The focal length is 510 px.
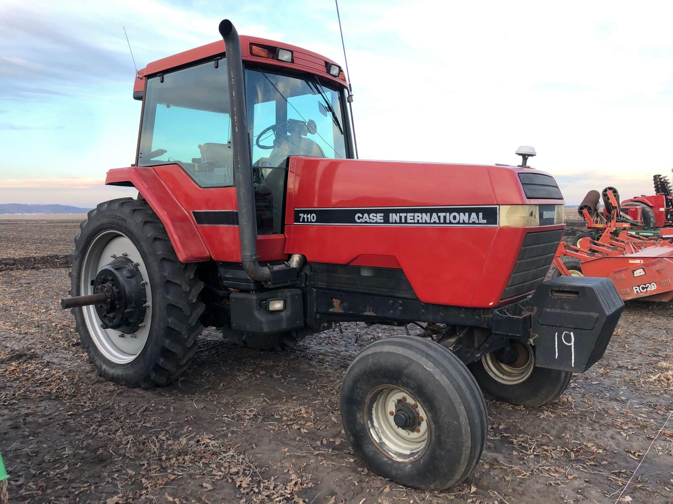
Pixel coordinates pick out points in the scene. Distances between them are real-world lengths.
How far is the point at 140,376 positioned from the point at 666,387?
4.24 meters

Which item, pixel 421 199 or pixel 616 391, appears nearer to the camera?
pixel 421 199

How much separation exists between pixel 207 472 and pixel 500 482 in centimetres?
161

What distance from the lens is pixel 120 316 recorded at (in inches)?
156

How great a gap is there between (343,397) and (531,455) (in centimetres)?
122

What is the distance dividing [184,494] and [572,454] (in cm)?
228

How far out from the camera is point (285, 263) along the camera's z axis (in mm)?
3547

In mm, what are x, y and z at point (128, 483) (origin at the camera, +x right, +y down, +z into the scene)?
(-1117, 1244, 2736)

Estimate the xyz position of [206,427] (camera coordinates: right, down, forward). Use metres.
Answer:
(-0.86, 1.17, 3.38)

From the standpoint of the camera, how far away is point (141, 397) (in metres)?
3.85

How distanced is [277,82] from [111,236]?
1951 mm

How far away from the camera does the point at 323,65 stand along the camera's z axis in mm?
3957

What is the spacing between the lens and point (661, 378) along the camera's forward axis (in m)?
4.40

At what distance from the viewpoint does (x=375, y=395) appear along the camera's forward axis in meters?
2.86

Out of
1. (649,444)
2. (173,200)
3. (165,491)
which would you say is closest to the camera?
(165,491)

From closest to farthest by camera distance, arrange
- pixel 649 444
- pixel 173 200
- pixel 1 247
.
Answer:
1. pixel 649 444
2. pixel 173 200
3. pixel 1 247

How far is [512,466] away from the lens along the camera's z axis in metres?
2.93

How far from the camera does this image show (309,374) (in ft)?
14.6

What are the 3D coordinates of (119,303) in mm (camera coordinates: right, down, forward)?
(-1683, 398, 3941)

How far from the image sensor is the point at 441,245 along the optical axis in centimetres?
286

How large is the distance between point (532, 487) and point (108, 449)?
2.46 metres

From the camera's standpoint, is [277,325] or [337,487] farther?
[277,325]

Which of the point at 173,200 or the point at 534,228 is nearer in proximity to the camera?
the point at 534,228
